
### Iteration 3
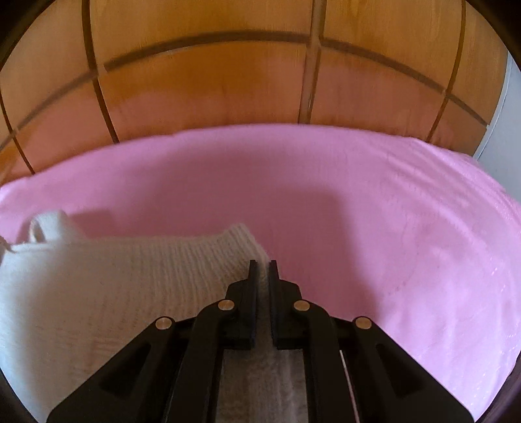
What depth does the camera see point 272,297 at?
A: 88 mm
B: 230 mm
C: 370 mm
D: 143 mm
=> A
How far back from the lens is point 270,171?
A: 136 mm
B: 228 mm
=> B

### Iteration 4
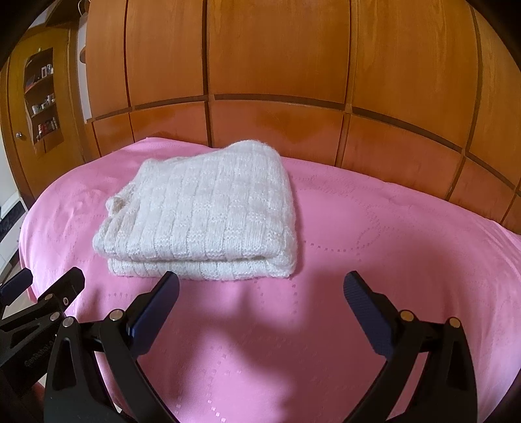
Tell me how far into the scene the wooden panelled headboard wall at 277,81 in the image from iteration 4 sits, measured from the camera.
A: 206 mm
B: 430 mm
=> B
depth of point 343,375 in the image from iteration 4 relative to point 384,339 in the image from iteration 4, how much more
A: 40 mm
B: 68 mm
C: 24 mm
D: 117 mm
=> B
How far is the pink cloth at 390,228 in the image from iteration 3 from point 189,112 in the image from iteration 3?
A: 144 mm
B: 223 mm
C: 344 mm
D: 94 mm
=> C
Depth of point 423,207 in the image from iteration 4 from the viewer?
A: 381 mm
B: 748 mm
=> A
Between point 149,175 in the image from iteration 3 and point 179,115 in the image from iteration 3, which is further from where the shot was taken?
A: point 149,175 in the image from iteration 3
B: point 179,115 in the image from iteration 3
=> B
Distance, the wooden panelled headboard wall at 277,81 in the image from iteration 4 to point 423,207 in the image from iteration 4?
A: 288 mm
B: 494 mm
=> B
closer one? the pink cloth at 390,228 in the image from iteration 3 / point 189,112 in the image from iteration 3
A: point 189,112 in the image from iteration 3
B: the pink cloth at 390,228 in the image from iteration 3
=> B
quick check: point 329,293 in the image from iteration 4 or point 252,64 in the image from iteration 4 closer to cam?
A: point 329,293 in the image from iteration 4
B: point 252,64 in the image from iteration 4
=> A
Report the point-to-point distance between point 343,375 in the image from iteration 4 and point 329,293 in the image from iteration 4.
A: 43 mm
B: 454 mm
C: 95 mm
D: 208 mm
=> C
